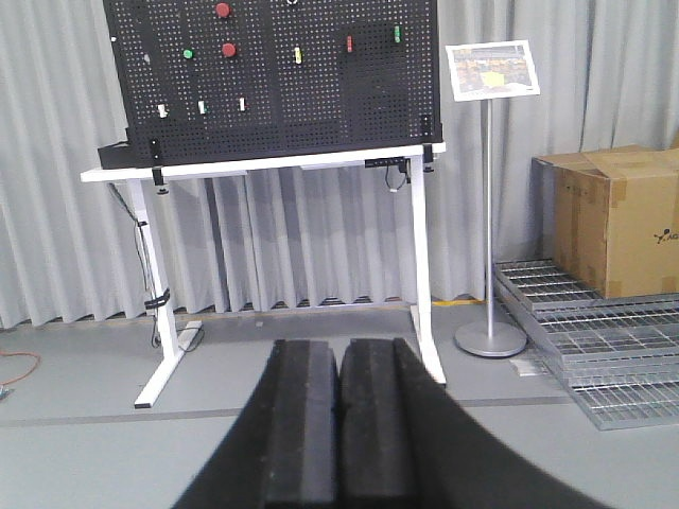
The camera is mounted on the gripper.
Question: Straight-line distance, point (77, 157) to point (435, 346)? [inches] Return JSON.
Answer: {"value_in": 71.0}

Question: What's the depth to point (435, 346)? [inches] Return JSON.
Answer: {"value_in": 83.8}

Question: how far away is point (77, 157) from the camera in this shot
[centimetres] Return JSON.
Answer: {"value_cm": 242.9}

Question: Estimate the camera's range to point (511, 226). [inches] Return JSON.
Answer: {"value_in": 100.9}

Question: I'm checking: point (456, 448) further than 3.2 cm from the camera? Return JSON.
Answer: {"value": true}

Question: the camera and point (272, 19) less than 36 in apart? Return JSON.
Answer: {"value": false}

